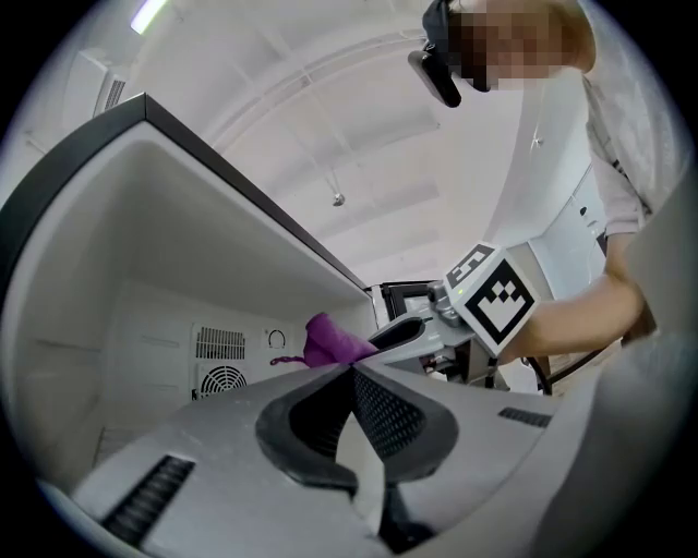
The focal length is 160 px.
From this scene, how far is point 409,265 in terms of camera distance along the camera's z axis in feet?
16.488

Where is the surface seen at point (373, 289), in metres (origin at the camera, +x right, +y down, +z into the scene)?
(0.052, 0.025, 0.367)

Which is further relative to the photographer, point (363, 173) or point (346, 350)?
point (363, 173)

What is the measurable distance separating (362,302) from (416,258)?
4.915 metres

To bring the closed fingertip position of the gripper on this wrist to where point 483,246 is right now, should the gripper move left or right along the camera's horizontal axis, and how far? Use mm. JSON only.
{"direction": "right", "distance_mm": 137}

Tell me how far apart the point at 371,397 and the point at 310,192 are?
3220mm

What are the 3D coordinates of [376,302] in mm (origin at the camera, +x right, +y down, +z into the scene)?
(57, 53, 355)

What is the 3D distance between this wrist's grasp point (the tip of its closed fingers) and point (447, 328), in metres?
0.102

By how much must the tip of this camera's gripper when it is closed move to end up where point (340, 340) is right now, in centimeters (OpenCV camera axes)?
(-1.8, 1.4, 6.2)

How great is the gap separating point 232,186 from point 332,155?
2791mm

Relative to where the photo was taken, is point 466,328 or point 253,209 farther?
point 466,328

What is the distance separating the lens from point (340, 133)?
1.895 meters

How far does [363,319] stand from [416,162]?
118.63 inches

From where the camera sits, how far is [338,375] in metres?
0.092

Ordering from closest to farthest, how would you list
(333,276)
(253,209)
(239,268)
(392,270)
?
1. (253,209)
2. (239,268)
3. (333,276)
4. (392,270)

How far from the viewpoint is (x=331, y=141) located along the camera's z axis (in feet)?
6.522

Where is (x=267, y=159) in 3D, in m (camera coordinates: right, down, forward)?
(-1.290, -1.859, 2.086)

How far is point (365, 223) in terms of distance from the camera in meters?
3.522

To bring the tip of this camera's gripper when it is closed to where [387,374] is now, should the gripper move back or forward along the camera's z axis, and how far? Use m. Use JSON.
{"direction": "back", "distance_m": 0.022}

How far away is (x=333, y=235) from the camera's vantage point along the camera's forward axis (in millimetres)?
3753

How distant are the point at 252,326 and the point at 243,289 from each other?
12.9cm

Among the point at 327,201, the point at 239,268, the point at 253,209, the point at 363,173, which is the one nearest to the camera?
the point at 253,209

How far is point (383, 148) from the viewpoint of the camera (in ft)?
7.001

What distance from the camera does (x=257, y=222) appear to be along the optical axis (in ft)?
0.391

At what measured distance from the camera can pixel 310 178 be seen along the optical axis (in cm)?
251.9

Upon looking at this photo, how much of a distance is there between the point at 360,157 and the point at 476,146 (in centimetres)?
167.3
